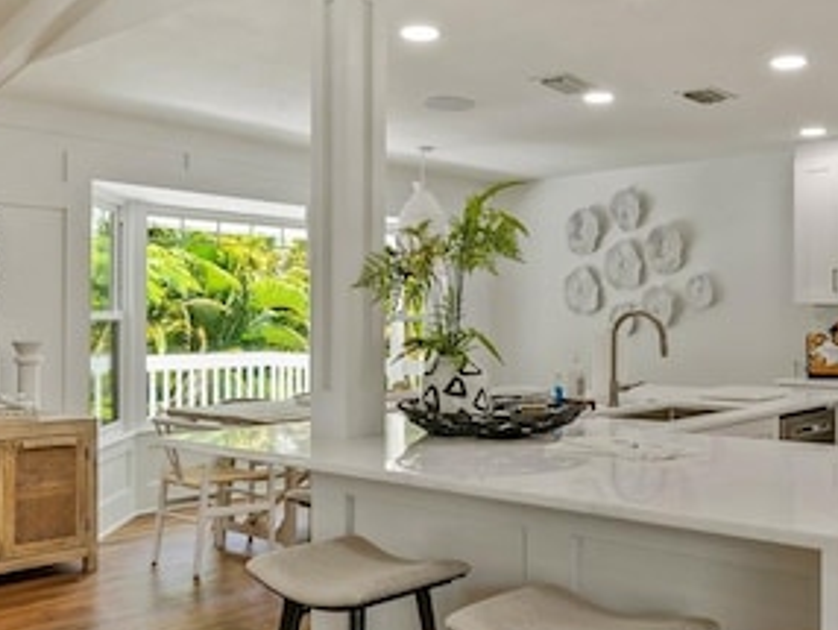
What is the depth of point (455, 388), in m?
2.902
